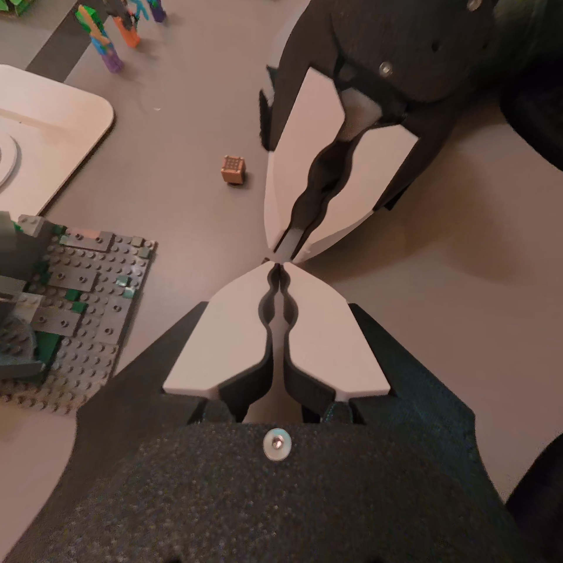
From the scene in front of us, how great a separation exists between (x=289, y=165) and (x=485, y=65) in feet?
0.715

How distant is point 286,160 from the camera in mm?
126

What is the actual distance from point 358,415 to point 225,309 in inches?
2.23

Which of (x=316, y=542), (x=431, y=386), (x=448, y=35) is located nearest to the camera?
(x=316, y=542)

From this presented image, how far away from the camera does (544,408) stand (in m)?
0.153

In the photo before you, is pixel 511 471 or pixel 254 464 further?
pixel 511 471

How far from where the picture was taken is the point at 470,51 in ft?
0.352

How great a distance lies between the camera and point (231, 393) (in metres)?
0.065

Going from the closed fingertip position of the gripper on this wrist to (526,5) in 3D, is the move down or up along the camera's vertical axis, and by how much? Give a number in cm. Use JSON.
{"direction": "up", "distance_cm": 19.1}

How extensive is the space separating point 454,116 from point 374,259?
9.3cm

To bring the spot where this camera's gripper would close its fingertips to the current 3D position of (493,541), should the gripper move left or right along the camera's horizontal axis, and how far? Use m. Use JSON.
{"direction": "right", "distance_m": 0.036}

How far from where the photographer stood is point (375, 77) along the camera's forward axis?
4.45 inches

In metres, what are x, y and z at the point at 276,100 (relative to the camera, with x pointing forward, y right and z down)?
(0.117, -0.002, -0.090)

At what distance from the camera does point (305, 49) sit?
11.0 cm

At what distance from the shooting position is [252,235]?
0.190m

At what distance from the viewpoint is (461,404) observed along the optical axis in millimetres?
149

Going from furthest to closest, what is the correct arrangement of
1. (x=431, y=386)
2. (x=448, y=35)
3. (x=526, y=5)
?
(x=526, y=5) > (x=448, y=35) > (x=431, y=386)

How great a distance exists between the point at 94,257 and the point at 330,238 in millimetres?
178

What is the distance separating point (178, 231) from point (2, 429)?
0.171 metres

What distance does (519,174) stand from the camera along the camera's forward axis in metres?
0.202

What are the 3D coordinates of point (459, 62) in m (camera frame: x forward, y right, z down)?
(0.109, 0.082, -0.101)

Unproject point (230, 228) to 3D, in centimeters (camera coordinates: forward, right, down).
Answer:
(19.2, -4.1, -4.3)

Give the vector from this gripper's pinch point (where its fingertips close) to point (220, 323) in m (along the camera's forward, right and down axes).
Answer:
(-0.059, -0.020, 0.024)

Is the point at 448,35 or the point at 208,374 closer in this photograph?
the point at 208,374

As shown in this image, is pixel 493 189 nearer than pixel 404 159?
No

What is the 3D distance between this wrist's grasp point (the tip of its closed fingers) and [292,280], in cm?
3.6

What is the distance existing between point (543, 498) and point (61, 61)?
0.523 metres
